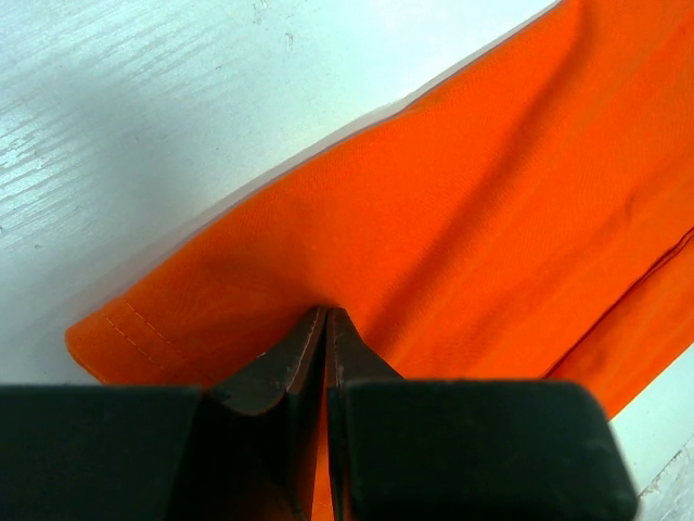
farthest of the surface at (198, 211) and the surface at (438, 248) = the surface at (438, 248)
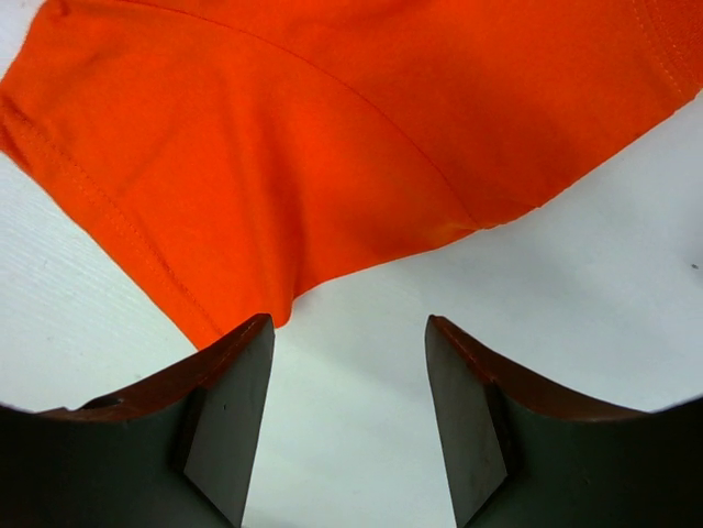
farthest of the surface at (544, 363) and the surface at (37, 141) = the surface at (544, 363)
